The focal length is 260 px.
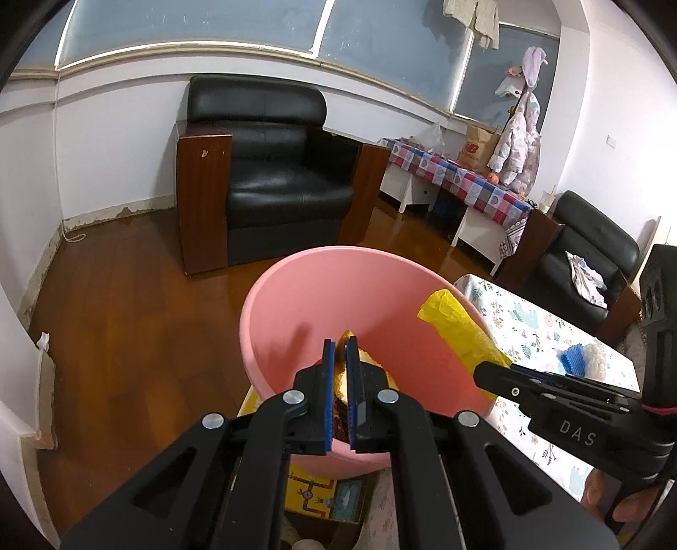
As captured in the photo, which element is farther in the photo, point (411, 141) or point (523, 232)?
point (411, 141)

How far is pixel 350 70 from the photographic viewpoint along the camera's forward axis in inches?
51.63

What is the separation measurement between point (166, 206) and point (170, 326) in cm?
96.7

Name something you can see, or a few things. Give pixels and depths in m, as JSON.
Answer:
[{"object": "yellow wrapper", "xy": [461, 329], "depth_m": 0.169}, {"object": "black armchair", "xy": [270, 169], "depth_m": 1.053}, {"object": "pink bin", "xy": [296, 305], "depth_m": 0.269}, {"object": "yellow patterned sheet", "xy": [321, 495], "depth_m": 0.255}]

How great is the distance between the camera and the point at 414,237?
1.688 meters

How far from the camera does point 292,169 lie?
3.686 feet

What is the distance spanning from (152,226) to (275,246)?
759mm

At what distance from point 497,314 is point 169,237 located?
133.9cm

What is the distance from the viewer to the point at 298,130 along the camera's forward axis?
1.247 meters

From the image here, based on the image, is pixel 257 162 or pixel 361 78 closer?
pixel 257 162

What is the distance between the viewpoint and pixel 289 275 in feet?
0.807

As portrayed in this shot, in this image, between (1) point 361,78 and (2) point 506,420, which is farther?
(1) point 361,78

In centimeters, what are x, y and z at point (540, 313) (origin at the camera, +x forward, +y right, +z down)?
(32.8, 32.6, 5.7)

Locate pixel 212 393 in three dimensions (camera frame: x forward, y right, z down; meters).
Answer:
(0.596, -0.342, 0.309)

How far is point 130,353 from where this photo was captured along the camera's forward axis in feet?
1.927

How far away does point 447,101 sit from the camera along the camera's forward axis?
6.459 ft

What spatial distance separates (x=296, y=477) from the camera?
0.270 meters

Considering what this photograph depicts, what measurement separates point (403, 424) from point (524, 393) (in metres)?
0.097
